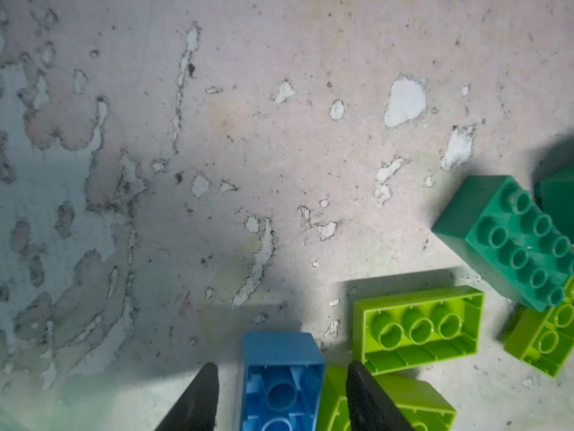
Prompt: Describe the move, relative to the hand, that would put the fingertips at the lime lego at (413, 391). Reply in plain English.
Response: It needs 6.7 centimeters to the right, 3.4 centimeters down and 1.4 centimeters forward.

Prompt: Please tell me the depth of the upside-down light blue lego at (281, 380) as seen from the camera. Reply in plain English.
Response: Estimated at 9.5 centimeters.

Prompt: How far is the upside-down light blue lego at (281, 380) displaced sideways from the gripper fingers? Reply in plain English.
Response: Around 0.1 centimeters to the right.

